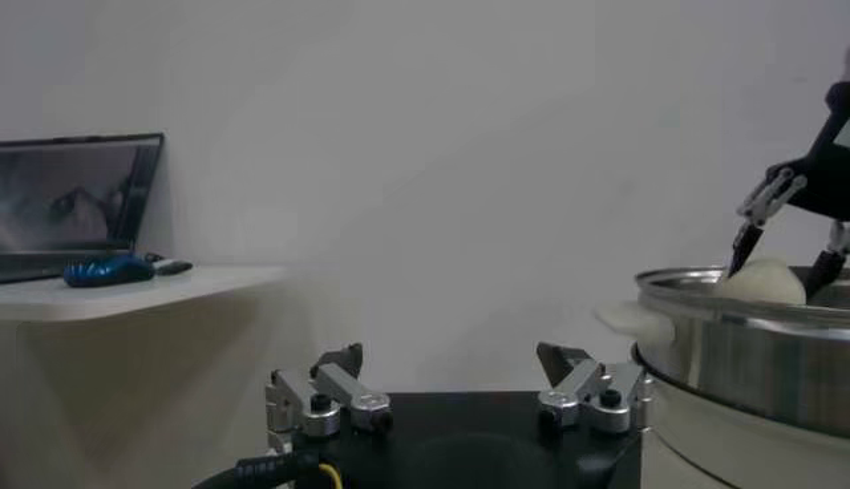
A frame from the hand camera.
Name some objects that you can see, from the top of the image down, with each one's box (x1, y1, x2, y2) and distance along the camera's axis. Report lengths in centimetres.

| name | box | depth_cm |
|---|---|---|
| black laptop | [0, 134, 165, 282] | 73.7 |
| blue computer mouse | [62, 255, 154, 287] | 47.9 |
| small black object | [154, 260, 193, 276] | 58.0 |
| silver steamer pot | [635, 267, 850, 437] | 25.4 |

